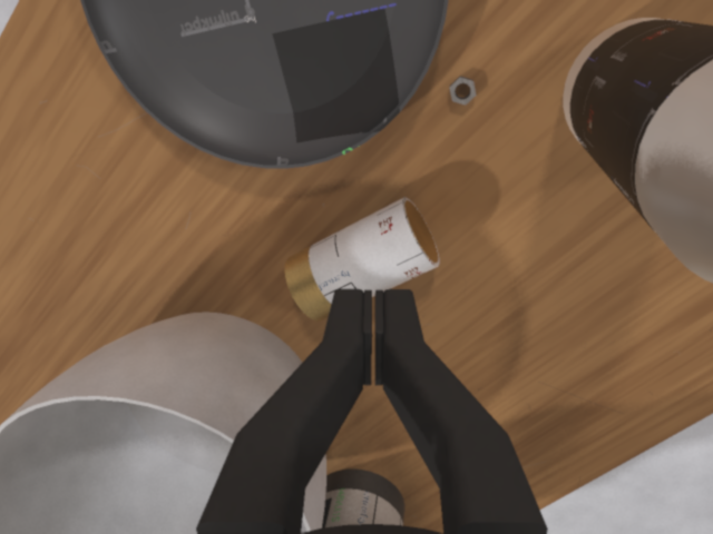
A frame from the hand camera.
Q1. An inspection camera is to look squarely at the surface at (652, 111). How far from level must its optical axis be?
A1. 1°

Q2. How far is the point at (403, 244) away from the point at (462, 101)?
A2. 6 centimeters

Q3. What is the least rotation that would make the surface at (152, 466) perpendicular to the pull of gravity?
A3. 71°

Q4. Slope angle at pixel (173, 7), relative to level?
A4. 0°

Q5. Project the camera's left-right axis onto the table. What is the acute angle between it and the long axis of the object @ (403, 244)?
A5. 32°

